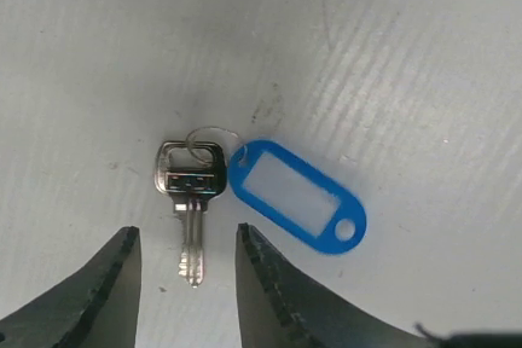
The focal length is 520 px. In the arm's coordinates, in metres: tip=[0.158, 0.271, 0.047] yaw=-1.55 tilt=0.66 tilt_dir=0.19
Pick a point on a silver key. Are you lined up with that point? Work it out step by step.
Silver key: at (191, 195)
Going straight down, the gripper lands at: (199, 204)
Offset right in the picture: about -0.003 m
Offset up in the picture: about 0.004 m
Picture right, in the arm's axes = (cos(yaw), sin(yaw)) = (cos(-1.55), sin(-1.55)) = (0.021, -1.000)
Picture up, in the arm's axes = (-sin(yaw), cos(yaw)) = (1.000, 0.021)
Move = offset right * picture right + offset up * picture up = -0.003 * (0.021, -1.000) + 0.004 * (1.000, 0.021) = (0.004, 0.003) m
Goal = tip + move = (0.158, 0.271) + (0.004, 0.003) = (0.162, 0.274) m
Distance to move = sqrt(0.004^2 + 0.003^2) = 0.005 m
Lined up (within 0.02 m)? 0.005 < 0.02, so yes
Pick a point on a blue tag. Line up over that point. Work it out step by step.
Blue tag: at (300, 195)
Going straight down, the gripper lands at: (199, 204)
Offset right in the picture: about 0.034 m
Offset up in the picture: about 0.003 m
Picture right, in the arm's axes = (cos(yaw), sin(yaw)) = (cos(-1.55), sin(-1.55)) = (0.021, -1.000)
Picture up, in the arm's axes = (-sin(yaw), cos(yaw)) = (1.000, 0.021)
Move = offset right * picture right + offset up * picture up = 0.034 * (0.021, -1.000) + 0.003 * (1.000, 0.021) = (0.004, -0.034) m
Goal = tip + move = (0.158, 0.271) + (0.004, -0.034) = (0.162, 0.237) m
Distance to move = sqrt(0.004^2 + (-0.034)^2) = 0.034 m
Lined up already (within 0.02 m)? 0.034 >= 0.02, so no
